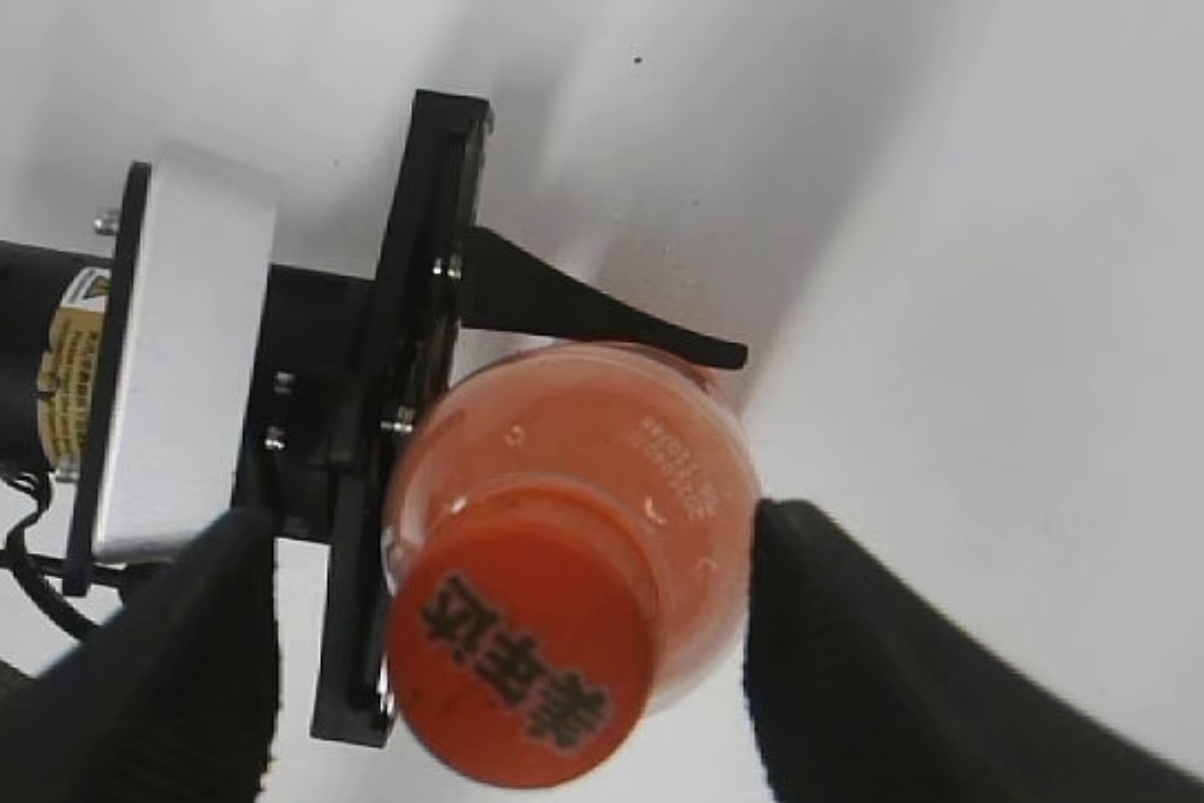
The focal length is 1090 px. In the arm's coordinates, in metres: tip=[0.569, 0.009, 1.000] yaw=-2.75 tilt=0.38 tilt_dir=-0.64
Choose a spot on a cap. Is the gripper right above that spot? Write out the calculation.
Cap: pixel (526, 679)
Spot straight below the gripper: (515, 587)
Error right in the picture: about 0.002 m
Error up in the picture: about -0.007 m
Picture right, in the arm's axes = (cos(yaw), sin(yaw)) = (cos(-2.75), sin(-2.75)) = (-0.924, -0.382)
Picture up, in the arm's axes = (-sin(yaw), cos(yaw)) = (0.382, -0.924)
Move = error right * picture right + error up * picture up = 0.002 * (-0.924, -0.382) + (-0.007) * (0.382, -0.924) = (-0.005, 0.006) m
Target = tip + move = (0.569, 0.009) + (-0.005, 0.006) = (0.564, 0.015) m
Length of the move = sqrt((-0.005)^2 + 0.006^2) = 0.008 m
Lined up (within 0.02 m)? 0.008 < 0.02, so yes
